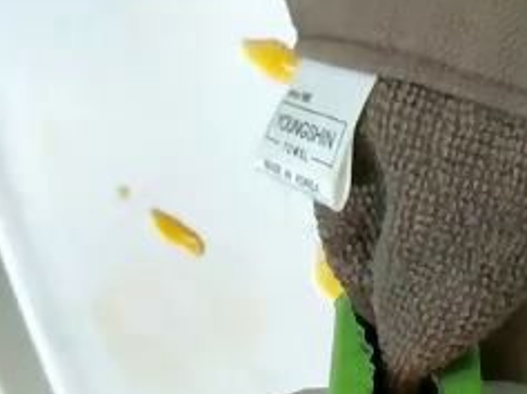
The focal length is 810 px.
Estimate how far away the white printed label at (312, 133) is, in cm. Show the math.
Actual size ≈ 2.0 cm
Edges: (298, 189), (330, 67)
Size in pixels = √((330 − 298)² + (189 − 67)²) = 126 px
Depth = focal length × actual size ÷ size in pixels = 810 × 2.0 ÷ 126 = 12.9 cm
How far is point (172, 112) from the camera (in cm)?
27.7
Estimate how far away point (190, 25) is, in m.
0.267
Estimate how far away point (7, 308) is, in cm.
32.4
